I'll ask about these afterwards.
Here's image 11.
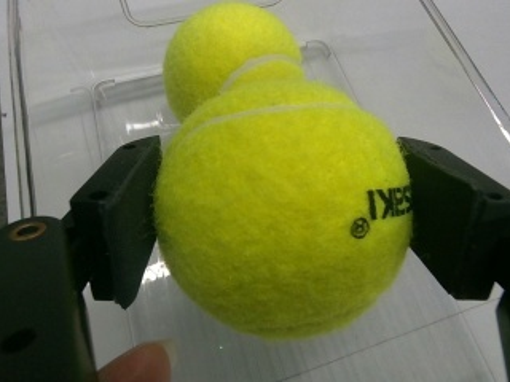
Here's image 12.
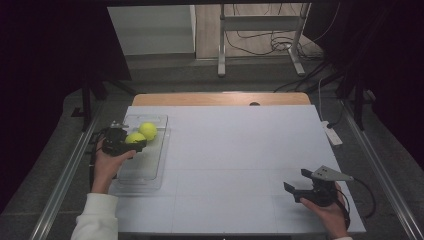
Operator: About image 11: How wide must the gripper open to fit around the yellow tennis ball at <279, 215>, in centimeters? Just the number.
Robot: 6.4
